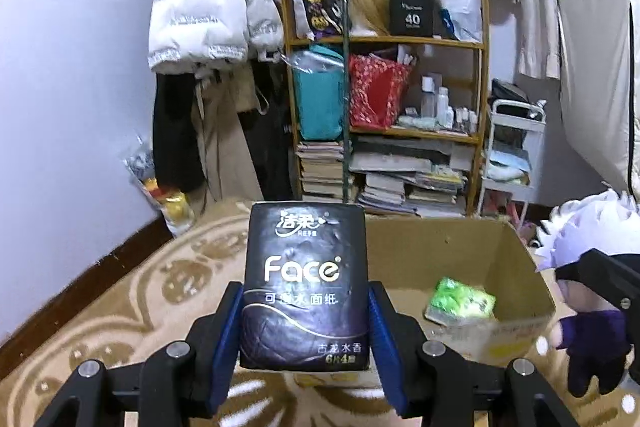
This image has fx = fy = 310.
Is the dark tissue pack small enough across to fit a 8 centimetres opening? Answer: Yes
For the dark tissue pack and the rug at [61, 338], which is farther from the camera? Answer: The rug
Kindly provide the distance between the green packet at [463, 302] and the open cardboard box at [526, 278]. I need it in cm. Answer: 8.0 centimetres
